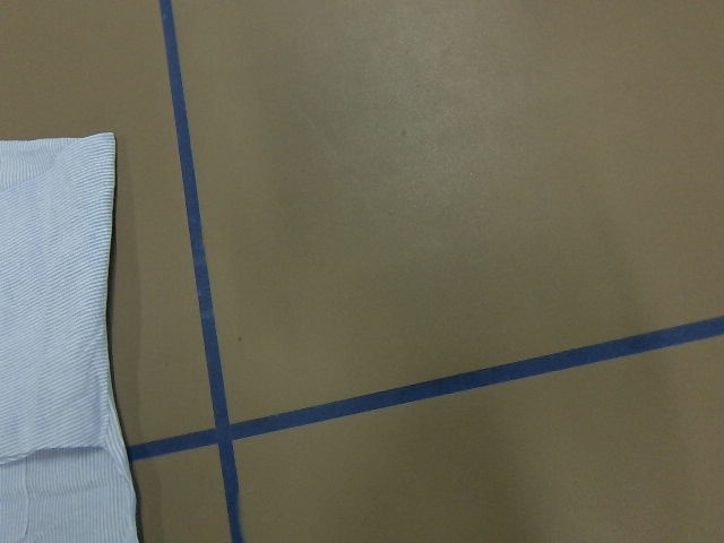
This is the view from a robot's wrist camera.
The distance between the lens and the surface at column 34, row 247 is 38.6 centimetres.
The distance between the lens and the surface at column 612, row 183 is 31.7 centimetres.
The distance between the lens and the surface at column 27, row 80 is 42.1 centimetres.
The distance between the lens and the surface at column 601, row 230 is 31.4 centimetres.
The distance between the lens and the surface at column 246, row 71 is 38.2 centimetres.
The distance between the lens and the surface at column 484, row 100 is 34.3 centimetres.
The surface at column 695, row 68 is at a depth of 32.0 centimetres.
